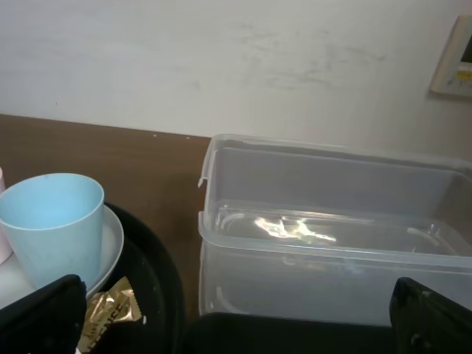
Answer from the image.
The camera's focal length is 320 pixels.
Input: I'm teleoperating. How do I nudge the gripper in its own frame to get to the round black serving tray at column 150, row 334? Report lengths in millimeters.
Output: Left 69 millimetres, down 151 millimetres, forward 107 millimetres.
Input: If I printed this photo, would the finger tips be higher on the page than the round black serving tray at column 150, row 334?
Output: Yes.
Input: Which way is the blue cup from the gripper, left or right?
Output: Left.
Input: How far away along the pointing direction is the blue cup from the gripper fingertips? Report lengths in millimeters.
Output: Roughly 175 millimetres.
